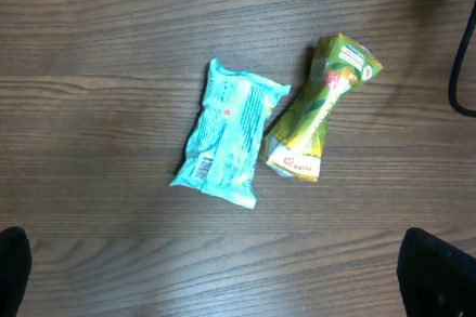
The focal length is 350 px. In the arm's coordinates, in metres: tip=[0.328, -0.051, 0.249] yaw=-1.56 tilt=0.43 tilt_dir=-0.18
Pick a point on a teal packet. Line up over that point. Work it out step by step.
Teal packet: pixel (242, 96)
Going straight down, the gripper lands at: (184, 150)
Offset right in the image ≈ 0.052 m
Offset up in the image ≈ 0.051 m
Image right, in the arm's axes = (cos(yaw), sin(yaw)) = (cos(-1.56), sin(-1.56)) = (0.011, -1.000)
Image up, in the arm's axes = (-sin(yaw), cos(yaw)) = (1.000, 0.011)
Move = offset right × image right + offset up × image up = 0.052 × (0.011, -1.000) + 0.051 × (1.000, 0.011) = (0.052, -0.051) m
Target = tip + move = (0.328, -0.051) + (0.052, -0.051) = (0.380, -0.102) m
Distance to move = √(0.052² + (-0.051)²) = 0.073 m
Lined up before the move (within 0.02 m)? 0.073 ≥ 0.02, so no
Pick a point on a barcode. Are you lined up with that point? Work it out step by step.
Barcode: pixel (205, 160)
Going straight down, the gripper lands at: (184, 150)
Offset right in the image ≈ 0.019 m
Offset up in the image ≈ -0.008 m
Image right, in the arm's axes = (cos(yaw), sin(yaw)) = (cos(-1.56), sin(-1.56)) = (0.011, -1.000)
Image up, in the arm's axes = (-sin(yaw), cos(yaw)) = (1.000, 0.011)
Move = offset right × image right + offset up × image up = 0.019 × (0.011, -1.000) + (-0.008) × (1.000, 0.011) = (-0.008, -0.019) m
Target = tip + move = (0.328, -0.051) + (-0.008, -0.019) = (0.320, -0.070) m
Distance to move = √((-0.008)² + (-0.019)²) = 0.021 m
Lined up (within 0.02 m)? 0.021 ≥ 0.02, so no
